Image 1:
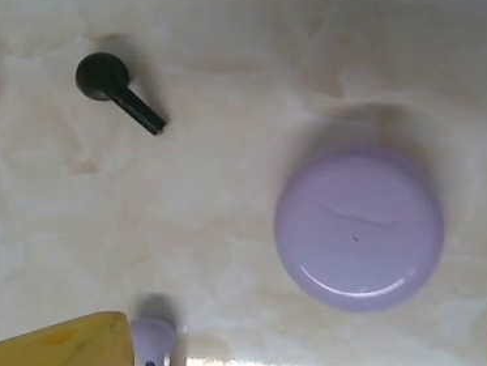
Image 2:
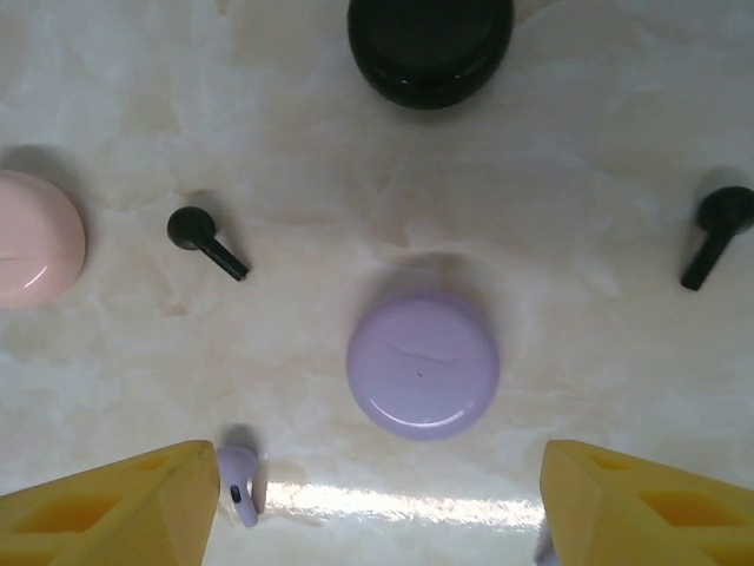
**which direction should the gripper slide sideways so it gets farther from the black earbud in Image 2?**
Right

